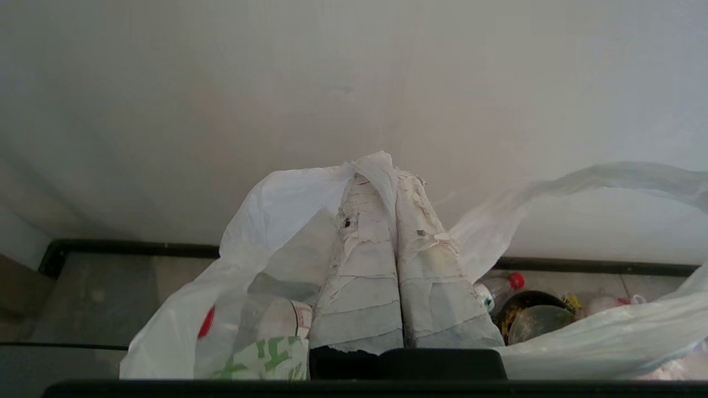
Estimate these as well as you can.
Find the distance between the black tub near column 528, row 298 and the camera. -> 69.8 centimetres.
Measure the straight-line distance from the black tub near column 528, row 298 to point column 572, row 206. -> 21.1 centimetres.
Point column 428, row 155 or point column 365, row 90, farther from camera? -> Point column 428, row 155.
